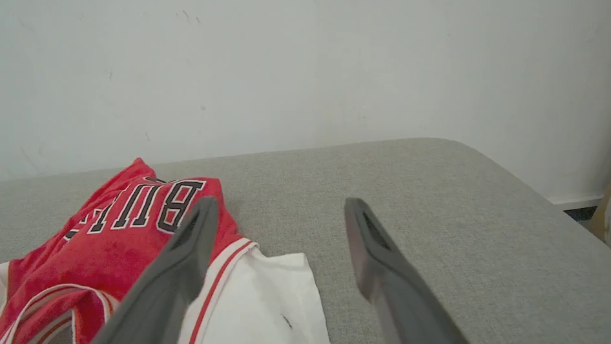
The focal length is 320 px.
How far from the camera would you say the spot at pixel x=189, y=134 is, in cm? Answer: 64.6 centimeters
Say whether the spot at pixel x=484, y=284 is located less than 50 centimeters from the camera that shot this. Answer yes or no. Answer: yes
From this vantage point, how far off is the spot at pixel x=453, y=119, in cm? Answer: 68.0 centimeters
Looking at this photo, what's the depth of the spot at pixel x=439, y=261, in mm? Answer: 279 millimeters
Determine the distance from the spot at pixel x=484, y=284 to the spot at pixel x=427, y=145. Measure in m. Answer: 0.291 meters
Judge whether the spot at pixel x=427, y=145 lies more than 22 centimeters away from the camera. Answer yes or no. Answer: yes
